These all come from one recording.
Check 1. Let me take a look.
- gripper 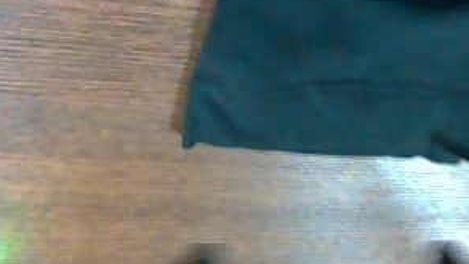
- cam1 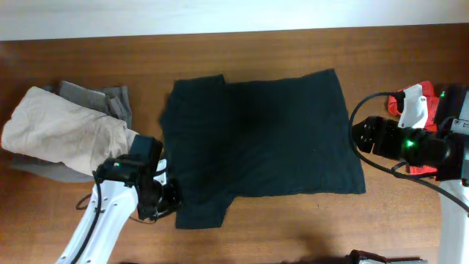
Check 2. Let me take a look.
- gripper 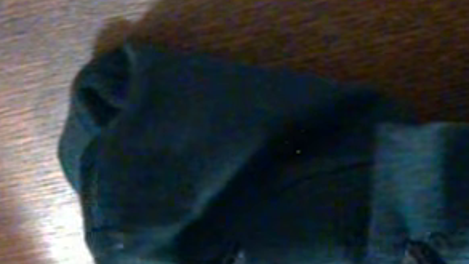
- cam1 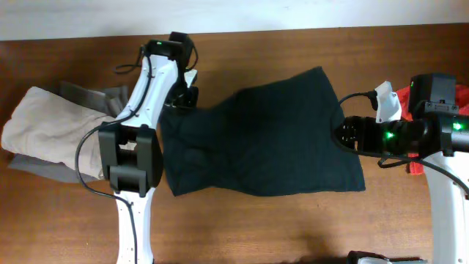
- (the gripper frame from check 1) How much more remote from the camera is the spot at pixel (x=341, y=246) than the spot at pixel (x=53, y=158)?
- The spot at pixel (x=341, y=246) is farther by 0.048 m.
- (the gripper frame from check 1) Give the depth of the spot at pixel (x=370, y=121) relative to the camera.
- Somewhere near 0.181 m.
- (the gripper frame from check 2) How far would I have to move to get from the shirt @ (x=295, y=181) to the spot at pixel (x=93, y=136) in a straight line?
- I'd say 0.052 m.
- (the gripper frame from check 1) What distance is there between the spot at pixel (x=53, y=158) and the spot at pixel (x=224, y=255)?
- Around 0.078 m.
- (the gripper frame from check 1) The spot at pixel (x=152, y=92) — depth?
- Looks like 0.166 m.
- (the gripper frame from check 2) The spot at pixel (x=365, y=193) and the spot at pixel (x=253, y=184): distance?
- About 0.028 m.
